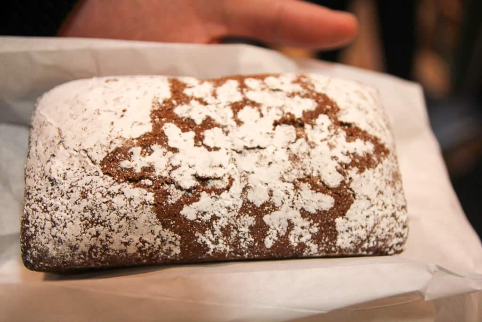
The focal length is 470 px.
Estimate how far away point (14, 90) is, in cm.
23.5
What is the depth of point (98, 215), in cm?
19.6
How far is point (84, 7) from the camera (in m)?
0.255
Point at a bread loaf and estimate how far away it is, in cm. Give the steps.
Location: (209, 172)
Opposite edges: (27, 178), (397, 166)
Size in pixels = sqrt((397 - 27)^2 + (178 - 166)^2) = 370 px
Real size: about 16.0 cm
Distance = focal length * real size / size in pixels = 470 * 16.0 / 370 = 20.3 cm
